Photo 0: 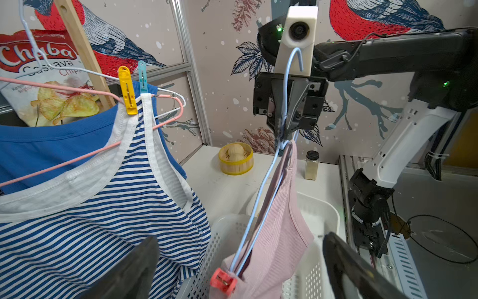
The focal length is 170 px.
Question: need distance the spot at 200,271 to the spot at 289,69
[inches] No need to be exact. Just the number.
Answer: 16

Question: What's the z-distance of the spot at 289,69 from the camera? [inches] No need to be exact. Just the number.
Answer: 9

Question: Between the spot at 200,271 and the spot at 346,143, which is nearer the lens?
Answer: spot at 200,271

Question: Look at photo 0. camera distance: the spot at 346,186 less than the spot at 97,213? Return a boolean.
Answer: False

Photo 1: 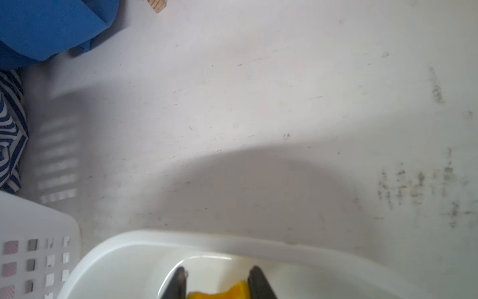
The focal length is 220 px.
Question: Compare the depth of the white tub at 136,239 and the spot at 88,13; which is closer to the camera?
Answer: white tub at 136,239

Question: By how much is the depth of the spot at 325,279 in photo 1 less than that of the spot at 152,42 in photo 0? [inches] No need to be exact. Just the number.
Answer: 22

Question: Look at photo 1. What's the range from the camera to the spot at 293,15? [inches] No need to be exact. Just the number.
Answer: 7

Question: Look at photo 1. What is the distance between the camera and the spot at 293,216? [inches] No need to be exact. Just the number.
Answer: 6

